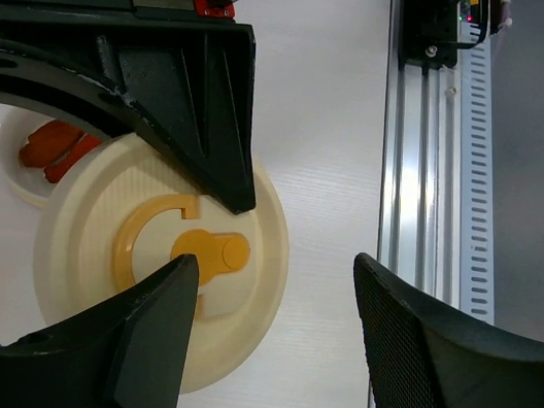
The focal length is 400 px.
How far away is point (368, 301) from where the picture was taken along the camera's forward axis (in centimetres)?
12.7

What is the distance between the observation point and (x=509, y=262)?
0.438 meters

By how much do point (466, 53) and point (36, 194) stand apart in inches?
19.83

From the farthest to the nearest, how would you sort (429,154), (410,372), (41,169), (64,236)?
(429,154)
(41,169)
(64,236)
(410,372)

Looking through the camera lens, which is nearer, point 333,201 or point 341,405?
point 341,405

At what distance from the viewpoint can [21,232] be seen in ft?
1.215

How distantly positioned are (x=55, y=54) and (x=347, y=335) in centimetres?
35.5

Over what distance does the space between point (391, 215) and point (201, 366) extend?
1.005 ft

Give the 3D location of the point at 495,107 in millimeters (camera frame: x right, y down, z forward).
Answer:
(269, -116, 485)

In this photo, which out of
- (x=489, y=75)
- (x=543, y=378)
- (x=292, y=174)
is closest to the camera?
(x=543, y=378)

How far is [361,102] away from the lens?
1.514ft

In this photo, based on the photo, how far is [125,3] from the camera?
12.9 centimetres

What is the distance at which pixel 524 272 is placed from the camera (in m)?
0.437

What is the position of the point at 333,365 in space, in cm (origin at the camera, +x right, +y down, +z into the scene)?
(5.9, 15.6, 38.4)

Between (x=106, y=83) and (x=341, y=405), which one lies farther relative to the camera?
(x=341, y=405)

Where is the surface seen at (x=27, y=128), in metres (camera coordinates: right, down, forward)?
(-0.223, -0.069, 0.363)

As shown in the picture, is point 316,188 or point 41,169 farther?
point 316,188

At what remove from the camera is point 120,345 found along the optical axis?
79 mm

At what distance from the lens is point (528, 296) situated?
43.1 centimetres

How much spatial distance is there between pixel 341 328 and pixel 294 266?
0.251ft

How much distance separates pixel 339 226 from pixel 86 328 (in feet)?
1.171

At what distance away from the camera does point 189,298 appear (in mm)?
134
